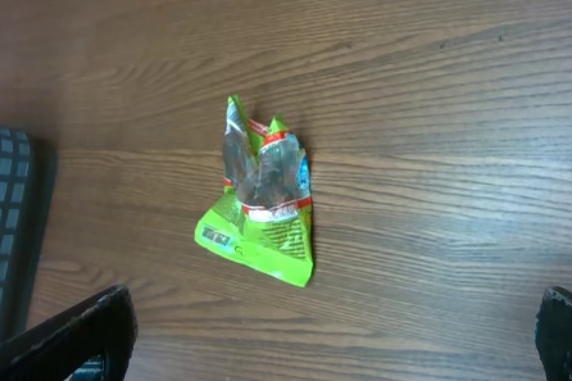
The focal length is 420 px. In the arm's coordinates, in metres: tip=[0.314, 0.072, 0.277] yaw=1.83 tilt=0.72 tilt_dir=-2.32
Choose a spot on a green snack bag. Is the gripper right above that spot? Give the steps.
Green snack bag: pixel (253, 228)
Going straight down, the gripper lands at: (477, 247)
Offset right in the image ≈ -0.206 m
Offset up in the image ≈ 0.013 m
Image right, in the arm's axes = (cos(yaw), sin(yaw)) = (cos(1.83), sin(1.83)) = (-0.256, 0.967)
Image up, in the arm's axes = (-sin(yaw), cos(yaw)) = (-0.967, -0.256)
Move = offset right · image right + offset up · image up = -0.206 · (-0.256, 0.967) + 0.013 · (-0.967, -0.256) = (0.040, -0.203) m
Target = tip + move = (0.314, 0.072) + (0.040, -0.203) = (0.354, -0.131) m
Distance to move = √(0.040² + (-0.203)²) = 0.207 m
Lined up (within 0.02 m)? 0.207 ≥ 0.02, so no
